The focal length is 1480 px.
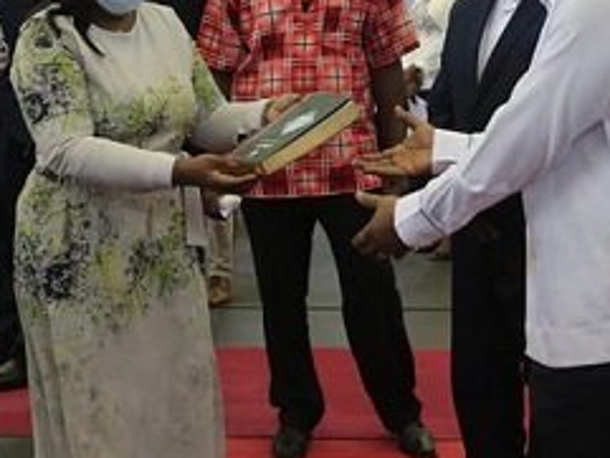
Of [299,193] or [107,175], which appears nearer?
[107,175]

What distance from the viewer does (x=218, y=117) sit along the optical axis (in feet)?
11.1

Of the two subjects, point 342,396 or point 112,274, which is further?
point 342,396

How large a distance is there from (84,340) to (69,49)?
0.61m

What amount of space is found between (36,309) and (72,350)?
0.39 ft

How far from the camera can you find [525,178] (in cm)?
261

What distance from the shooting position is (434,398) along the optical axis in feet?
16.6

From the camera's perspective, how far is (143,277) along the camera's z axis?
3.12 m

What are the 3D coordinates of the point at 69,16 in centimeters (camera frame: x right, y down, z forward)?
(-50, -45, 311)

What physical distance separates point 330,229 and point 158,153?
1.37 metres

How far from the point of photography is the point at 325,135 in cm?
303

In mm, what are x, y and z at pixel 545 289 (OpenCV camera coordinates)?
(416, 105, 2636)

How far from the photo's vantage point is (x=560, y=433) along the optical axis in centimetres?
266

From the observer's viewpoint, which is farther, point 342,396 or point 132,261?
point 342,396

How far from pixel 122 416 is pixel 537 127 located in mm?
1123

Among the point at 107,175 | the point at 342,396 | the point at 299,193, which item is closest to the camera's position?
the point at 107,175

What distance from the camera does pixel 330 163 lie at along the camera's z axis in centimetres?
427

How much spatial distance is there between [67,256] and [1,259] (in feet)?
7.02

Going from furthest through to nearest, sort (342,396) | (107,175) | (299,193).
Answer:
(342,396) > (299,193) > (107,175)

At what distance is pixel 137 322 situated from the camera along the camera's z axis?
123 inches

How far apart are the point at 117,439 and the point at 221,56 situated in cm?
161

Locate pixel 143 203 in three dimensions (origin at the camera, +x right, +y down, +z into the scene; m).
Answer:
(-0.34, -0.05, 3.14)

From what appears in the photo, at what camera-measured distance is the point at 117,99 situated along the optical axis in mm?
3068
